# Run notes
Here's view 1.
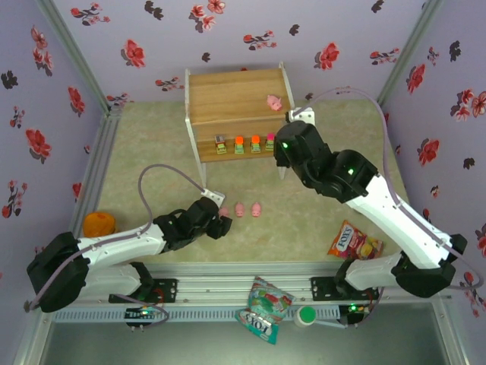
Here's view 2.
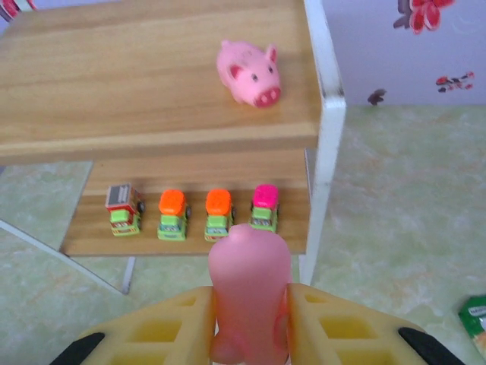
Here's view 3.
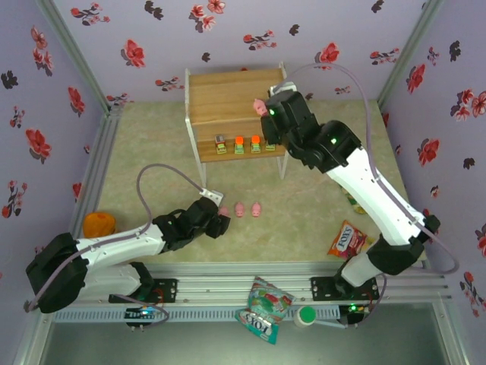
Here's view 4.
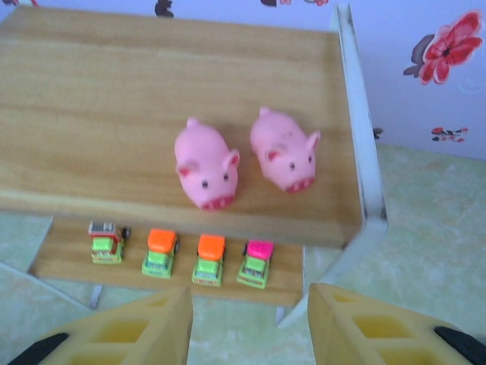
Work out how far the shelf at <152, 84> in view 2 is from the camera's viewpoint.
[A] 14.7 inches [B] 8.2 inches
B
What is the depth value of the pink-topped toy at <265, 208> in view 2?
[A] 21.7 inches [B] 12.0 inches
B
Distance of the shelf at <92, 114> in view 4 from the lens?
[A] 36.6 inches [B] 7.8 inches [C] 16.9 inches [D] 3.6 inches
B
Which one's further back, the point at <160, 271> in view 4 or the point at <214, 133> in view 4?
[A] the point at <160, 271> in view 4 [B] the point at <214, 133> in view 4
A
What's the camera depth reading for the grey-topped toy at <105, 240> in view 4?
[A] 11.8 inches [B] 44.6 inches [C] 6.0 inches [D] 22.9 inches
A
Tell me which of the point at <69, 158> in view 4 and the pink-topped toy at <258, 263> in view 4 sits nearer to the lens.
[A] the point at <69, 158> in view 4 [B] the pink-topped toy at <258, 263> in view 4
A
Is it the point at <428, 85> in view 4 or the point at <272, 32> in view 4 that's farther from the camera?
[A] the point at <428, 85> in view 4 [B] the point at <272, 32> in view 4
A
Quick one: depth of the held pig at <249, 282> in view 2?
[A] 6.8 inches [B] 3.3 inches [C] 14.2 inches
B
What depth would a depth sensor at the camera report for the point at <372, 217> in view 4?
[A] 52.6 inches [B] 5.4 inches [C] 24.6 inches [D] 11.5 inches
B
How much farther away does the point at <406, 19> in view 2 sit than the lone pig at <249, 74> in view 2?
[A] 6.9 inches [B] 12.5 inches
B
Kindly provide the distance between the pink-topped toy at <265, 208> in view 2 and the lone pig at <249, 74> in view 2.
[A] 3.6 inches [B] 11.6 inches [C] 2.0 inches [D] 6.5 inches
D
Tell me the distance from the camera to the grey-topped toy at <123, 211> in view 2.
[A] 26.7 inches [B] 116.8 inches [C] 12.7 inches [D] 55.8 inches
C
